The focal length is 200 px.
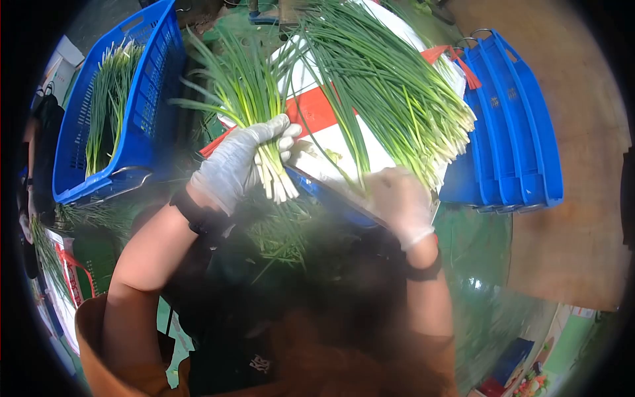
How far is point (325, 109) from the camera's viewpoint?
1.230 feet

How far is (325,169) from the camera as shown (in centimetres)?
34.4

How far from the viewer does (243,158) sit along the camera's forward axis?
0.203 meters

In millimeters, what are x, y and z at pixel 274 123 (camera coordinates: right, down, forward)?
(-63, -87, 214)

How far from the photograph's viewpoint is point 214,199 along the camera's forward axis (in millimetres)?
195

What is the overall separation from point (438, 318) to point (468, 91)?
0.719 meters

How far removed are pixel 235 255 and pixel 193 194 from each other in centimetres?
19.9

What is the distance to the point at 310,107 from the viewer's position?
0.365m

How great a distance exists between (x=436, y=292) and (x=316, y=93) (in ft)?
1.332

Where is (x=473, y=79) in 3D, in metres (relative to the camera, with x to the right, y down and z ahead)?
(0.473, -0.393, 0.451)

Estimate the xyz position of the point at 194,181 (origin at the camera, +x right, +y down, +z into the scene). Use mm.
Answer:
(-145, -20, 184)

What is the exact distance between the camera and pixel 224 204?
0.204 meters

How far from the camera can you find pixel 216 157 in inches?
7.62

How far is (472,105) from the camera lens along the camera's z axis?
1.713ft

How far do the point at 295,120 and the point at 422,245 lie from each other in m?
0.298

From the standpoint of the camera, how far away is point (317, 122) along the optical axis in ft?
1.207

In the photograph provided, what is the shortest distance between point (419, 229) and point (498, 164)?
47.2cm
